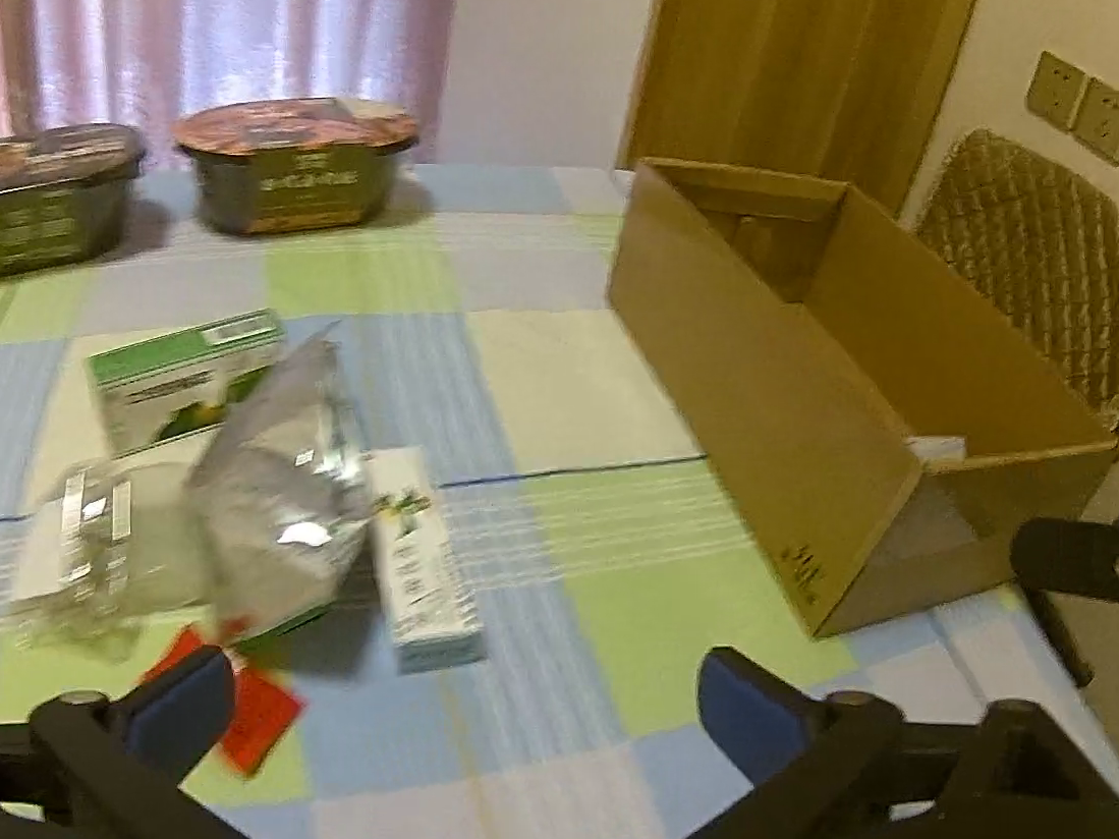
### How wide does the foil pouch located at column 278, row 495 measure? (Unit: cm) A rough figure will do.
~9 cm

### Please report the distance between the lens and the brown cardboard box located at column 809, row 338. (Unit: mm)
~361 mm

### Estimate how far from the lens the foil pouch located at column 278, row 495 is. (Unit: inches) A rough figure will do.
~13 in

